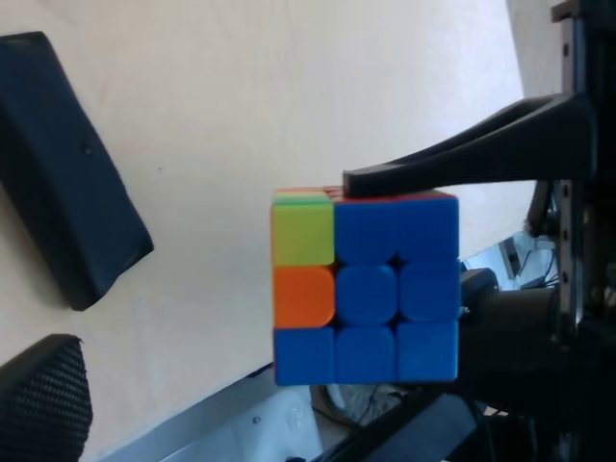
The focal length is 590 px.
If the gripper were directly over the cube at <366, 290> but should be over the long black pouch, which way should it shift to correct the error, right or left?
Left
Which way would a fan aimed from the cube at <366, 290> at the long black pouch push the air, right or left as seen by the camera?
Left
